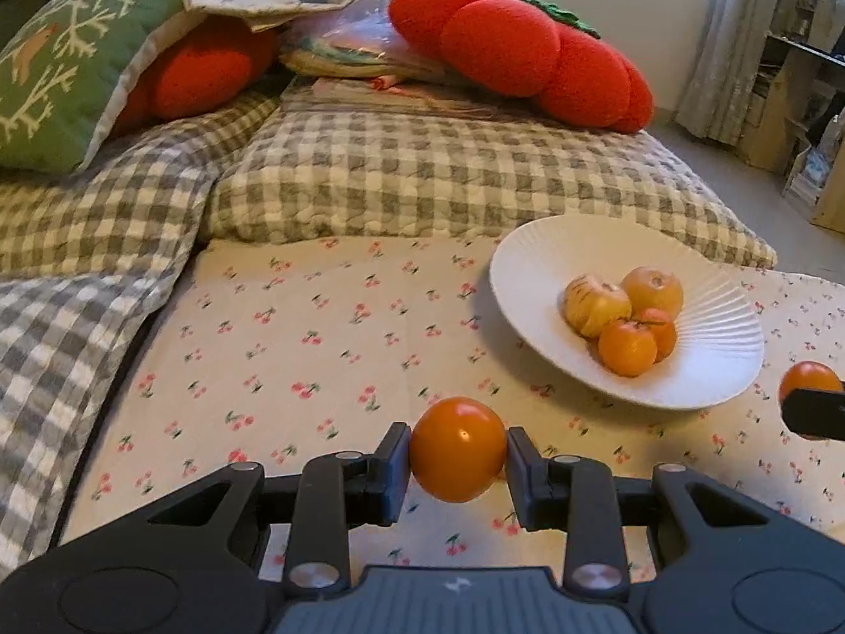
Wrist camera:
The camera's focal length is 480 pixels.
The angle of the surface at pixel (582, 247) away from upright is 63°.
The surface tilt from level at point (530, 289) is 26°.
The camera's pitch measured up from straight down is 48°.
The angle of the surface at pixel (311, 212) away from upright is 16°.
